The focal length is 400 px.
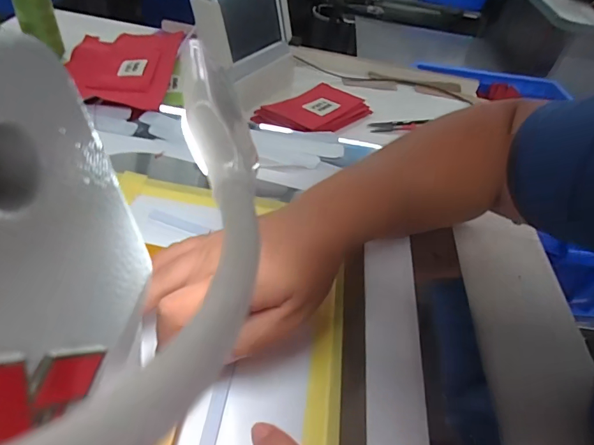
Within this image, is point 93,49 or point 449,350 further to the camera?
point 93,49

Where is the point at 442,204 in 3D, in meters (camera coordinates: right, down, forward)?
(0.131, -0.016, 0.364)

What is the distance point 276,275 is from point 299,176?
21.9 centimetres

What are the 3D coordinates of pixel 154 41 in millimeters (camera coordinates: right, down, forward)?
(-247, -314, 687)

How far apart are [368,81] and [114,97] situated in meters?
0.409

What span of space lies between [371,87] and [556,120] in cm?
40.3

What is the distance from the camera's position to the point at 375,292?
35.3 cm

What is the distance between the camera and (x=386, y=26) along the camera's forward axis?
208.2 cm

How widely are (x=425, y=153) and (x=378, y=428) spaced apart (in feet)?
0.754

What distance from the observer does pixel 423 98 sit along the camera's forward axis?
715mm

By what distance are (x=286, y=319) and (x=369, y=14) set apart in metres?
2.206

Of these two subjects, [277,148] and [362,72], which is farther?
[362,72]

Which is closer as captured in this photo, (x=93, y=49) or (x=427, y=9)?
(x=93, y=49)

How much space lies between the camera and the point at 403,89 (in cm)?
70.3

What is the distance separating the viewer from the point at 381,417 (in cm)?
28.9

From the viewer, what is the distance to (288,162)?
45.7 cm

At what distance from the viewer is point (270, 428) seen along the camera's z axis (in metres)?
0.240

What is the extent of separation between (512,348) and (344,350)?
18.3cm

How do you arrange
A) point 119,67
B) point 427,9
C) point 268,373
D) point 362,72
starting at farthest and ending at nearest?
point 427,9 → point 362,72 → point 119,67 → point 268,373

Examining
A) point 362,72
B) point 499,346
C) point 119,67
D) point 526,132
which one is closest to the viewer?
point 526,132

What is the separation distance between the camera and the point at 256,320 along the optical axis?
0.253 metres

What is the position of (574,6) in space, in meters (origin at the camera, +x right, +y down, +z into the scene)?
(1.283, -0.999, 1.890)

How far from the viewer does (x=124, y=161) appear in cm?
43.7
